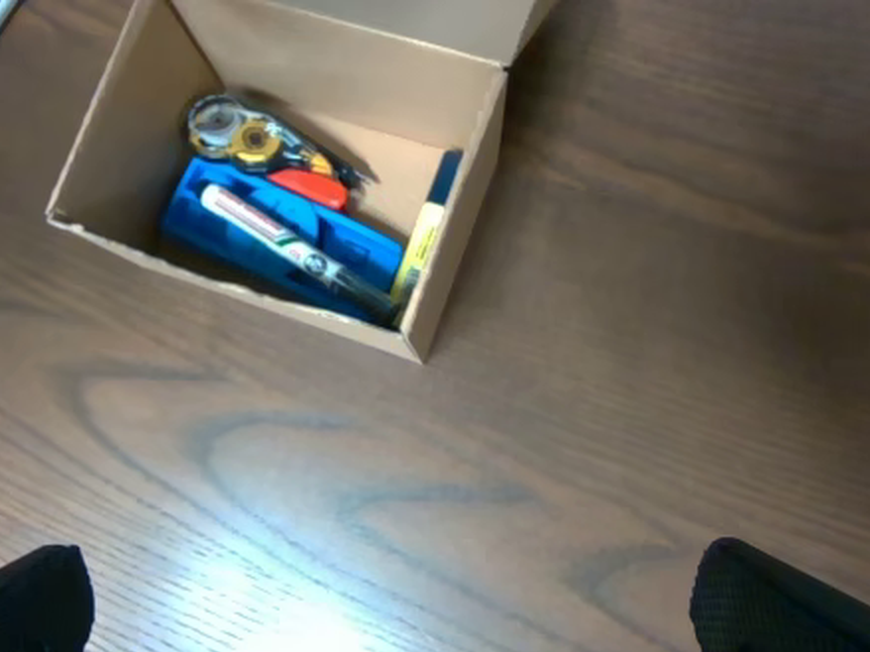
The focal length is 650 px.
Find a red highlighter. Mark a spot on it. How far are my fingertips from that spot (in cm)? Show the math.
Where the fingertips would meet: at (383, 590), depth: about 9.5 cm
Red highlighter: at (318, 187), depth: about 37.7 cm
Ahead = object depth - fingertip depth = 37.7 - 9.5 = 28.2 cm
Right of the fingertips: about -3.9 cm
Down from the fingertips: about -13.2 cm
Total distance = sqrt(ahead^2 + right^2 + down^2) = sqrt(28.2^2 + (-3.9)^2 + (-13.2)^2) = 31.4 cm
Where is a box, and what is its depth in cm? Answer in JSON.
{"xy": [375, 70], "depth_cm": 33.9}
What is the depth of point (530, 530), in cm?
35.9
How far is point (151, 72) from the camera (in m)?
0.345
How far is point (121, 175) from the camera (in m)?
0.349
